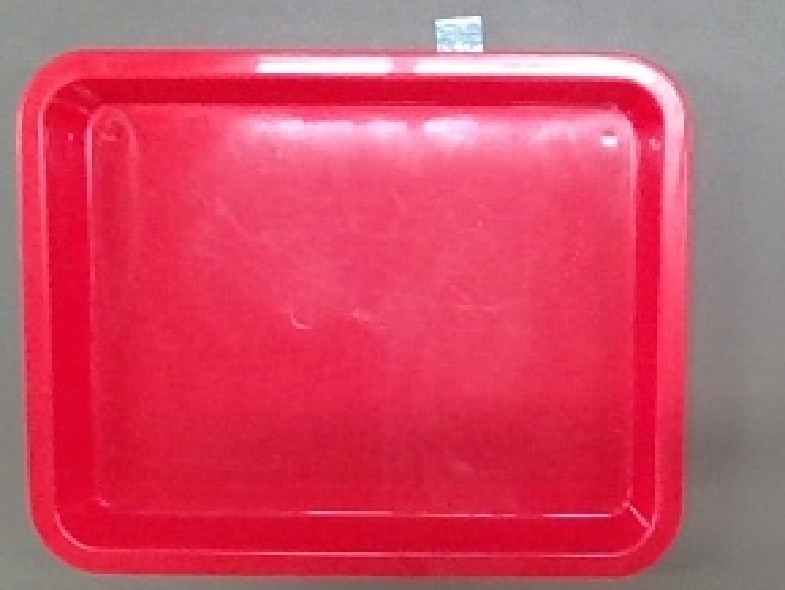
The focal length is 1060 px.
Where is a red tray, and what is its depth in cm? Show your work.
Location: (357, 300)
Edges: (26, 309), (683, 316)
Apparent size = √((683 - 26)² + (316 - 309)²) = 657 px
Physical size ≈ 32.9 cm
Distance = focal length × physical size / apparent size = 1060 × 32.9 / 657 = 53.1 cm
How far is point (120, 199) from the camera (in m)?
0.548
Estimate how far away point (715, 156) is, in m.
0.550
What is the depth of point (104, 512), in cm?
55.8
